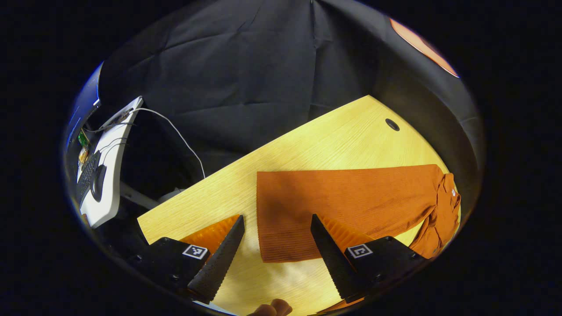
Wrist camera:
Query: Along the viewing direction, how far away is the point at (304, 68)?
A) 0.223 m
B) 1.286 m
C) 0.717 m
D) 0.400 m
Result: D
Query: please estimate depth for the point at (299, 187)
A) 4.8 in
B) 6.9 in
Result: B
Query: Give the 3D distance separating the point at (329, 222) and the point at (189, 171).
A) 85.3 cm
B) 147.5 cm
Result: A
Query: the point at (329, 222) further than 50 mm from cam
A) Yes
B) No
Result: A
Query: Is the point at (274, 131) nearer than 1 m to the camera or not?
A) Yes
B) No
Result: A
